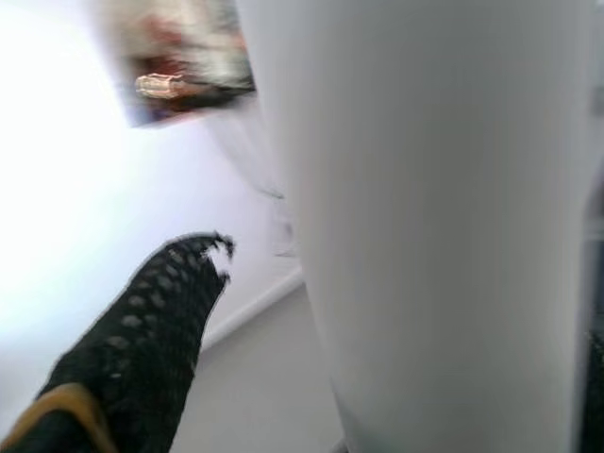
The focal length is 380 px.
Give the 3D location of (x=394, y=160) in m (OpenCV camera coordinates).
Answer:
(0.024, -0.015, 0.097)

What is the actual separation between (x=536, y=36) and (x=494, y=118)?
0.064 ft

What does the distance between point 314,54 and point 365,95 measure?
0.016 m

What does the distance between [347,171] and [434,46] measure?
0.036 meters

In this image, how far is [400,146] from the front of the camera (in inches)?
3.76

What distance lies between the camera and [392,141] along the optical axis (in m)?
0.095

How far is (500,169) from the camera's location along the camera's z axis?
9.9cm

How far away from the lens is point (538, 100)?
0.305ft

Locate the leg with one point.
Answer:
[424, 236]

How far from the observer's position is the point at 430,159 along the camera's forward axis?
0.095m

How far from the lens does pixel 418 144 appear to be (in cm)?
9.4

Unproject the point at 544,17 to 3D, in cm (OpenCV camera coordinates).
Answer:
(5.5, -4.6, 8.6)

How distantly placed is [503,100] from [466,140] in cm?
1.2

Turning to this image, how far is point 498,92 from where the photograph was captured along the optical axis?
90 millimetres

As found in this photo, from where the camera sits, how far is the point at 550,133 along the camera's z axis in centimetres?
9.8
